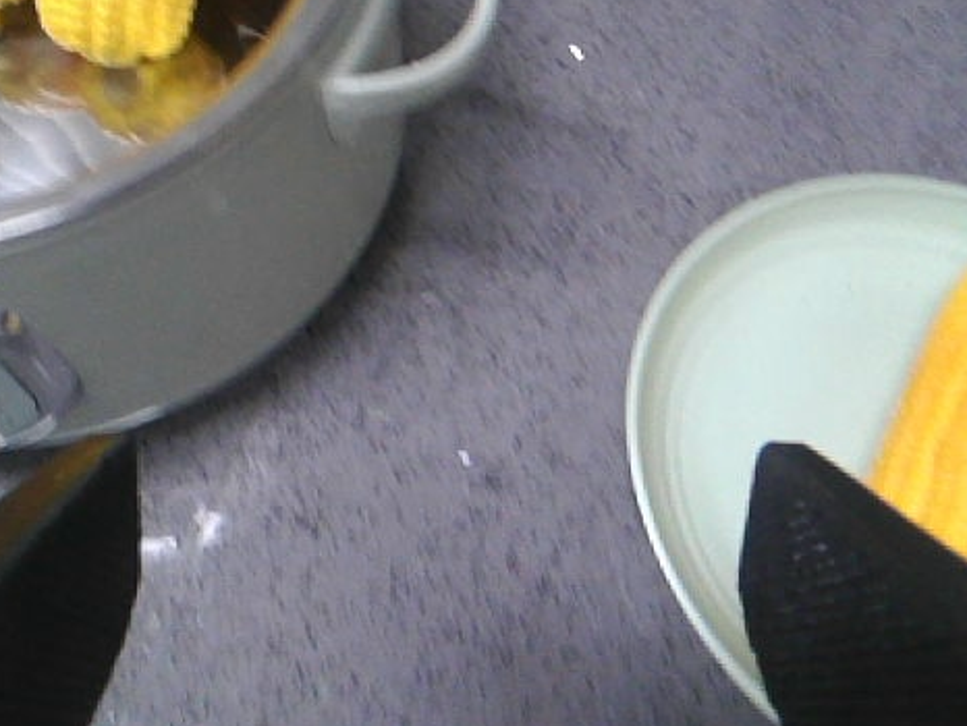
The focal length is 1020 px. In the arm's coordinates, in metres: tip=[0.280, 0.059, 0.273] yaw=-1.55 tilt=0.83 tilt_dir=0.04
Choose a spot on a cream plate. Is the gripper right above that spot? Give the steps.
Cream plate: at (787, 322)
Going straight down, the gripper lands at: (447, 674)
Gap right in the picture ≈ 0.116 m
Gap up in the picture ≈ 0.116 m
Picture right, in the arm's axes = (cos(yaw), sin(yaw)) = (cos(-1.55), sin(-1.55)) = (0.021, -1.000)
Picture up, in the arm's axes = (-sin(yaw), cos(yaw)) = (1.000, 0.021)
Move = gap right × picture right + gap up × picture up = 0.116 × (0.021, -1.000) + 0.116 × (1.000, 0.021) = (0.118, -0.114) m
Target = tip + move = (0.280, 0.059) + (0.118, -0.114) = (0.398, -0.055) m
Length of the move = √(0.118² + (-0.114)²) = 0.164 m
Lined up (within 0.02 m)? 0.164 ≥ 0.02, so no
